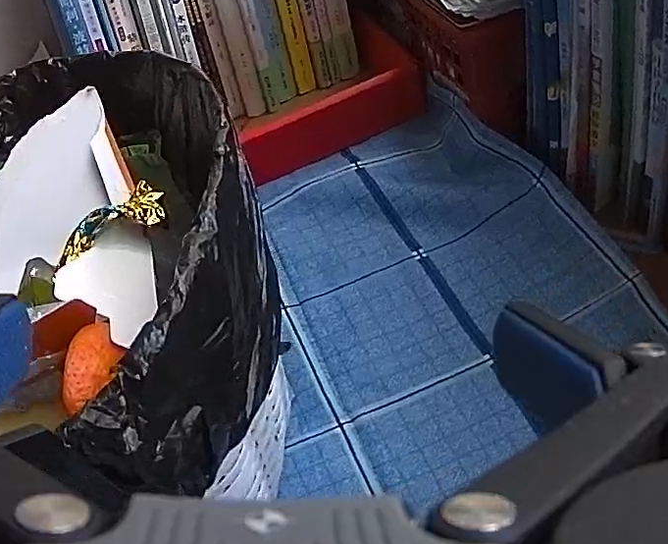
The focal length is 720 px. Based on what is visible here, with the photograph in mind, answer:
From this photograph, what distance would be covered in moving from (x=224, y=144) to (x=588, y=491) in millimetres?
233

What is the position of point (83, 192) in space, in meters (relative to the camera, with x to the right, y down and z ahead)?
(-0.132, -0.039, 0.371)

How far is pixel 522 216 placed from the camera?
525 millimetres

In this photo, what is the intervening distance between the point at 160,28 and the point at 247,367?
1.343 feet

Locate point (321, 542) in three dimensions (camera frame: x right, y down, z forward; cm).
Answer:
(-0.1, 2.3, 5.8)

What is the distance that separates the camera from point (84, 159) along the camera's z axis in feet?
1.223

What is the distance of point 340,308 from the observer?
20.59 inches

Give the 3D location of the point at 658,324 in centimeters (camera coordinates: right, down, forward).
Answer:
(21.2, 4.2, 44.7)

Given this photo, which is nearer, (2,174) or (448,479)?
(2,174)

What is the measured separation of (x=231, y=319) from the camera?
26.3cm

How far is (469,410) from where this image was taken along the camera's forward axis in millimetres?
447

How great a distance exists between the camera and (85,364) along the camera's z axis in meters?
0.252

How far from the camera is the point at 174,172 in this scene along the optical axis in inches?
14.78

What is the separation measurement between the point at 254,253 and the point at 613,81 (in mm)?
279

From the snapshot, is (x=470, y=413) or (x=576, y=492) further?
(x=470, y=413)

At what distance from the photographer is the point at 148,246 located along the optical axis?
1.062 feet

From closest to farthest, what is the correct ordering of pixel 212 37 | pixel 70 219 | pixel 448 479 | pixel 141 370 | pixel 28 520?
pixel 28 520, pixel 141 370, pixel 70 219, pixel 448 479, pixel 212 37

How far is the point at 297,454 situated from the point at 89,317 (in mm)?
225

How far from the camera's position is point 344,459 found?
1.464ft

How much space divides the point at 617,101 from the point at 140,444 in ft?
1.214

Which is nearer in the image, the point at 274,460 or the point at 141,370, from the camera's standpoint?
the point at 141,370

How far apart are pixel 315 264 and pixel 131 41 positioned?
0.812 feet

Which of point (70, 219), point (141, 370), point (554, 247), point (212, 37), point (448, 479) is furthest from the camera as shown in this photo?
point (212, 37)
